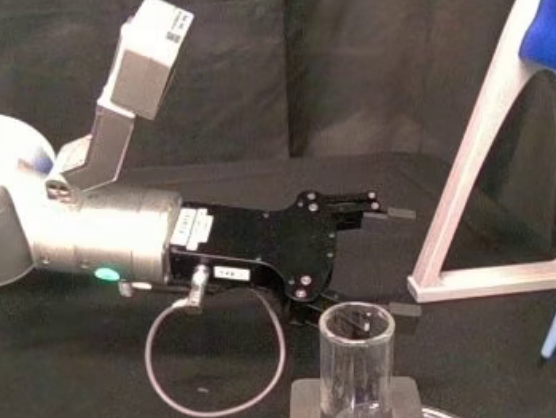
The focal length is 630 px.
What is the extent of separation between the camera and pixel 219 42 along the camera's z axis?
2.440 ft

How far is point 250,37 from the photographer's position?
2.453 feet

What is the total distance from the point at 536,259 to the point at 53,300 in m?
0.438

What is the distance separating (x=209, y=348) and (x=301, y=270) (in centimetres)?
13.9

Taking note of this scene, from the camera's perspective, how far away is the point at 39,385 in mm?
431

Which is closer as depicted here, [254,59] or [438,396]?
[438,396]

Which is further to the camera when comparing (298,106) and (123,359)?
(298,106)

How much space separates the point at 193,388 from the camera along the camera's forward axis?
0.427 metres

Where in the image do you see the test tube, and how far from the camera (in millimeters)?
(360, 412), 139 millimeters

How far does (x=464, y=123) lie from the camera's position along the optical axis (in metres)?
0.856

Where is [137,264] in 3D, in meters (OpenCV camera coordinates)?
(-0.081, 0.032, 0.368)

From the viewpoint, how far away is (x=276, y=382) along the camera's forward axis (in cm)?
40.7

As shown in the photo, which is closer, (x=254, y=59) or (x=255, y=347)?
(x=255, y=347)

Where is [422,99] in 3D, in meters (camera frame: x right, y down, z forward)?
(0.196, -0.148, 0.837)

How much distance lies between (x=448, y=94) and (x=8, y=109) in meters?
0.556

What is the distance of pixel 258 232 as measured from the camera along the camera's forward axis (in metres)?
0.380

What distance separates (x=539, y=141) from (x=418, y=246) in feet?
1.216

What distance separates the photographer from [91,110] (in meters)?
0.764
